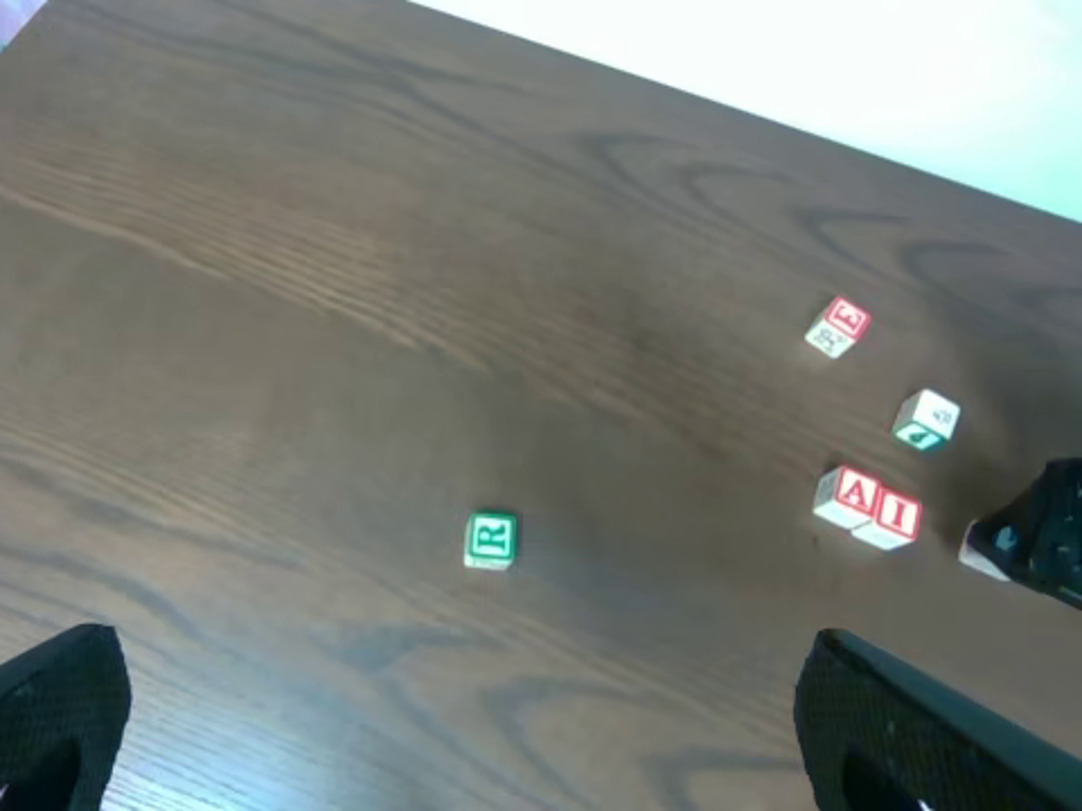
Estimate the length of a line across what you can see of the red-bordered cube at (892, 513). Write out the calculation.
Physical size ≈ 3.9 cm
Opposite edges: (879, 547), (900, 495)
Size in pixels = √((900 − 879)² + (547 − 495)²) = 56 px
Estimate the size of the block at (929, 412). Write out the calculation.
Physical size ≈ 4.3 cm
Opposite edges: (913, 446), (939, 394)
Size in pixels = √((939 − 913)² + (446 − 394)²) = 58 px
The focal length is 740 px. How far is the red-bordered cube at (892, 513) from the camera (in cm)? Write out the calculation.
Depth = focal length × physical size ÷ size in pixels = 740 × 3.9 ÷ 56 = 51.5 cm
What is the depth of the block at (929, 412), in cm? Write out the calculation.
Depth = focal length × physical size ÷ size in pixels = 740 × 4.3 ÷ 58 = 54.9 cm
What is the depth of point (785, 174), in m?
0.651
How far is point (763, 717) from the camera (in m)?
0.470
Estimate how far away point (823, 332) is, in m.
0.569
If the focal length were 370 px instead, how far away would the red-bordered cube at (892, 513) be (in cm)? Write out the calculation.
Depth = focal length × physical size ÷ size in pixels = 370 × 3.9 ÷ 56 = 25.8 cm
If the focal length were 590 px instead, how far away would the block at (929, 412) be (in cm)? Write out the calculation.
Depth = focal length × physical size ÷ size in pixels = 590 × 4.3 ÷ 58 = 43.7 cm
